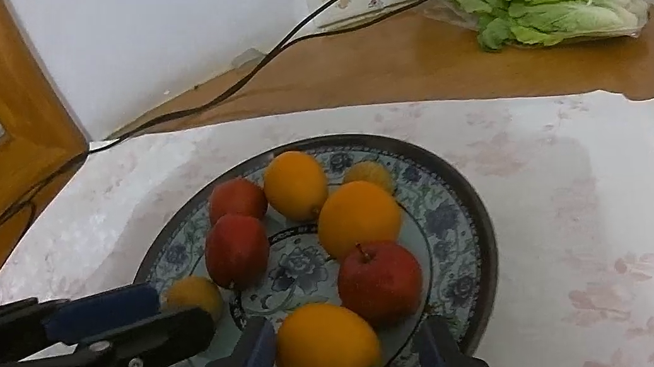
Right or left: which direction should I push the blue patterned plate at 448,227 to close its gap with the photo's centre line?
Left

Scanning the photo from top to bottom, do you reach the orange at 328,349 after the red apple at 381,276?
Yes

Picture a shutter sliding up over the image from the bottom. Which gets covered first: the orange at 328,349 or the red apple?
The orange

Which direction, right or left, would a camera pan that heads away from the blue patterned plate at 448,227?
Left

